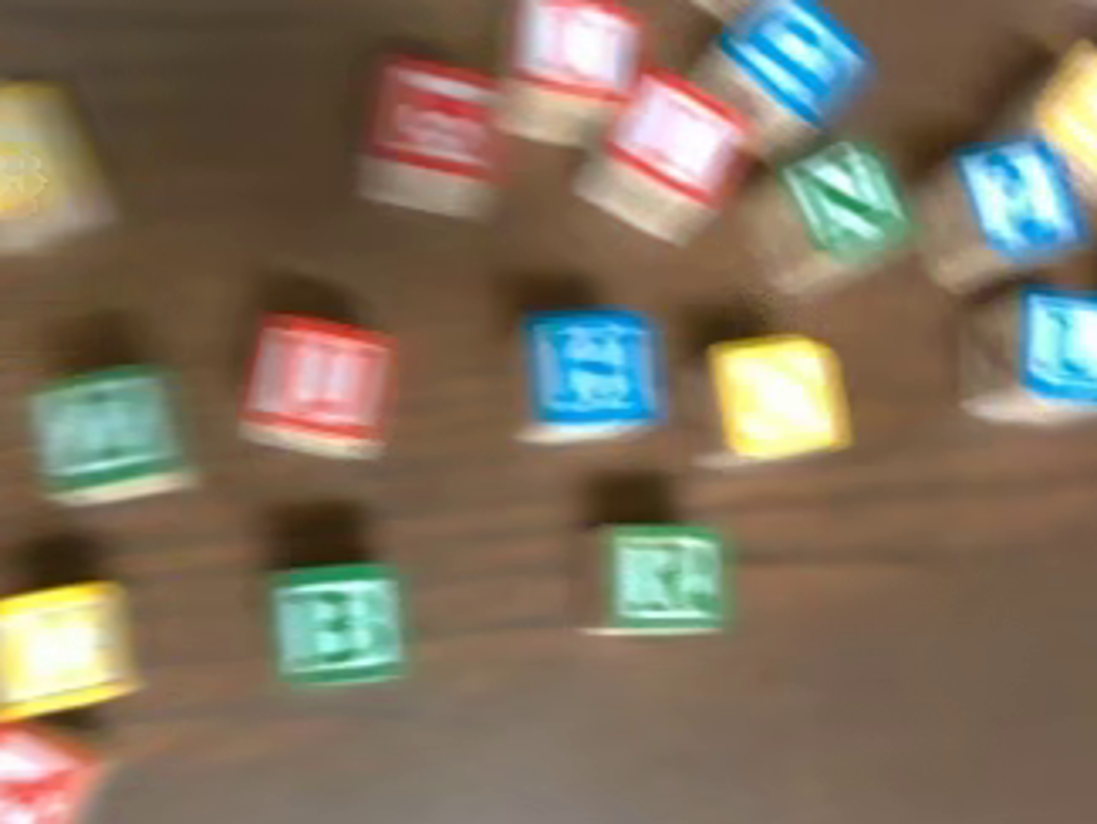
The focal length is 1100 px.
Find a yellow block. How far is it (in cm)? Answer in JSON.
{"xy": [42, 636], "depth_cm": 27.9}
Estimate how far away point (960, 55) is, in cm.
34.7
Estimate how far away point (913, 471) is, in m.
0.335
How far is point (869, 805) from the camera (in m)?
0.325
